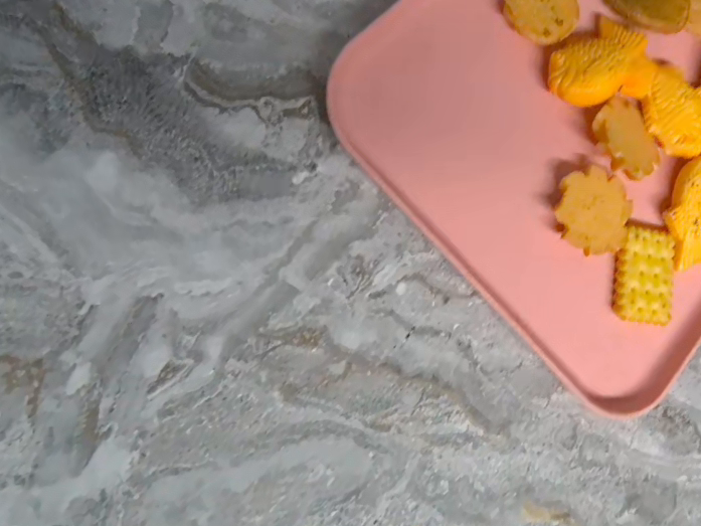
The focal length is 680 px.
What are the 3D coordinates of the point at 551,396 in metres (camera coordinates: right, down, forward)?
(0.097, 0.061, 0.319)

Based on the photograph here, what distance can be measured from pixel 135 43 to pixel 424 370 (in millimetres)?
174

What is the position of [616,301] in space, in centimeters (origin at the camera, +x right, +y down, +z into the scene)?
(13.2, 1.8, 32.2)

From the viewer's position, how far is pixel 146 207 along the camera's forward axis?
1.024ft

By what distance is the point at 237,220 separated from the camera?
1.033 feet

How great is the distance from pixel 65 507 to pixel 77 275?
0.080 metres

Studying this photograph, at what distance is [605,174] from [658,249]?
4.7 centimetres

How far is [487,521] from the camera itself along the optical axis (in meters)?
0.310

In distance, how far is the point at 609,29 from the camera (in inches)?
13.16

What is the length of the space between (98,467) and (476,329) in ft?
0.503

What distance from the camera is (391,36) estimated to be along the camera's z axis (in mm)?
329

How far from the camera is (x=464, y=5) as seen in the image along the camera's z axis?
13.18 inches

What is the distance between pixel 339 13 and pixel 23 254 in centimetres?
15.4

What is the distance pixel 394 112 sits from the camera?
0.325 metres

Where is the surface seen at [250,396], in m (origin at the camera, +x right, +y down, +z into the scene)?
(-0.036, 0.051, 0.308)

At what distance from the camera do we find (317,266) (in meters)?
0.316

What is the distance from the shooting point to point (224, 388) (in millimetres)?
307

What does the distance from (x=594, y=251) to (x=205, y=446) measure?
0.185 metres
